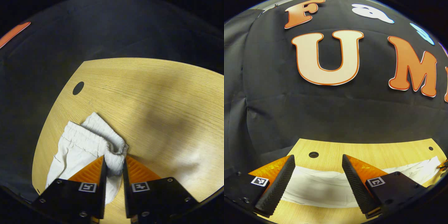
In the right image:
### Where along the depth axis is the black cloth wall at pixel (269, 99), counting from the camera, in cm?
around 45.3 cm

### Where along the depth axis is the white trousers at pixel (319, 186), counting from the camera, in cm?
around 29.5 cm

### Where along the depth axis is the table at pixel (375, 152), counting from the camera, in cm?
around 55.2 cm

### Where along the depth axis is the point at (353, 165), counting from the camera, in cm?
around 11.0 cm

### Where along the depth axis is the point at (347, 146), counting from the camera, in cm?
around 60.2 cm

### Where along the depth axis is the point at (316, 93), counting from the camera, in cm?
around 46.9 cm

